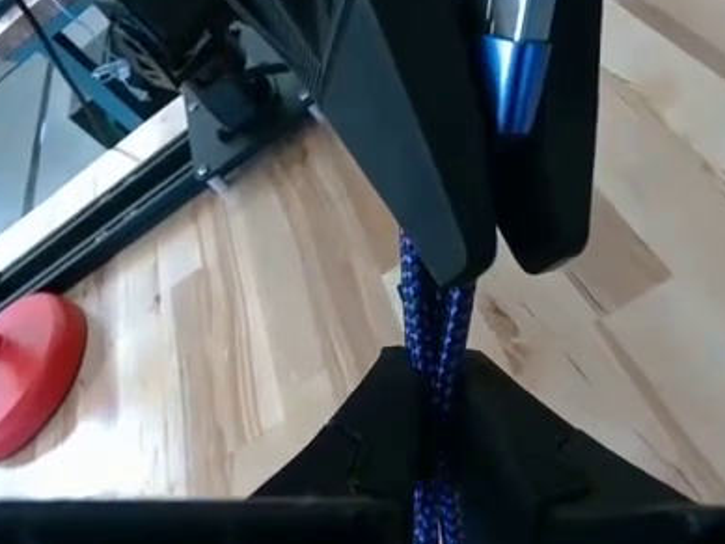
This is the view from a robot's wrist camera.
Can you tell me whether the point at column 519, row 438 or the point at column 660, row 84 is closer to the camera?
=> The point at column 519, row 438 is nearer.
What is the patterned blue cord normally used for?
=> A cord like that is normally used for tying or fastening things.
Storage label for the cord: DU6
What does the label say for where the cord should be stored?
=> DU6
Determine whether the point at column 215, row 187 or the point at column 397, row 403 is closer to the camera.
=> The point at column 397, row 403 sits closer.
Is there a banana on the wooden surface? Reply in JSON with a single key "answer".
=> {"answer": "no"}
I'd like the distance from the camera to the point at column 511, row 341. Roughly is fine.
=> 31 centimeters or so.
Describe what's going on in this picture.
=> Black gripper fingers are by a patterned blue cord above a light wooden surface, with a round red object off to the left.
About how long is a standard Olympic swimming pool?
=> 50 metres
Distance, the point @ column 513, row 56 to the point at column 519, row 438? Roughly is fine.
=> approx 5 centimeters
